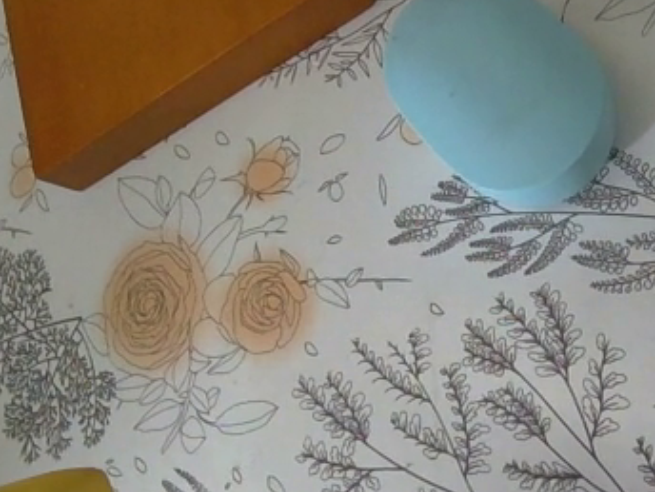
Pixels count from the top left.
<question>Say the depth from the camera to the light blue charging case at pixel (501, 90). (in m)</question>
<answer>0.157 metres</answer>
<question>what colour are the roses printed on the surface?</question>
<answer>Pale orange / peach</answer>
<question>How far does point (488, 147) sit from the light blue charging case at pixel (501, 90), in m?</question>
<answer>0.013 metres</answer>
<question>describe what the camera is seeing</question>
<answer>A floral-patterned surface with a smooth rounded object at top right, an angular wooden-looking piece at top left and a bit of something yellow at the bottom left corner.</answer>
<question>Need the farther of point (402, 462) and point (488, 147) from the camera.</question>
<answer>point (402, 462)</answer>
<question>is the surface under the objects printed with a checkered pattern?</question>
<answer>No, it's a floral and leaf print</answer>
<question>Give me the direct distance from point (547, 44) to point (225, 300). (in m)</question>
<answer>0.117 metres</answer>
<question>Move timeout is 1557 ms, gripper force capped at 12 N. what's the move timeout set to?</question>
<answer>1557 ms</answer>
